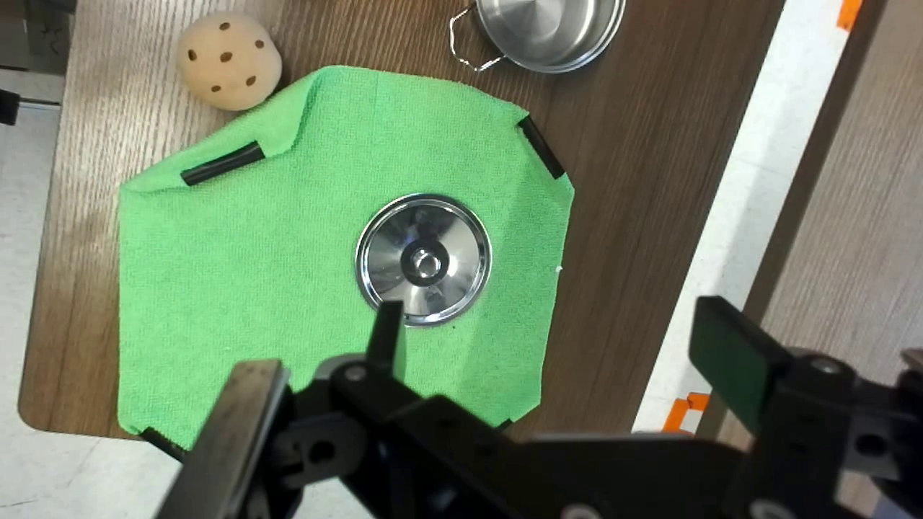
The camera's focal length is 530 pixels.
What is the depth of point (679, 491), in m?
0.084
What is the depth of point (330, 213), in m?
0.351
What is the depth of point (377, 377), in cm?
11.3
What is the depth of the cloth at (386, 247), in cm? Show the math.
Real size ≈ 29.9 cm
Edge pixels: (119, 270), (567, 233)
Size in the image = √((567 − 119)² + (270 − 233)²) = 450 px
Depth = focal length × real size / size in the image = 530 × 29.9 / 450 = 35.2 cm
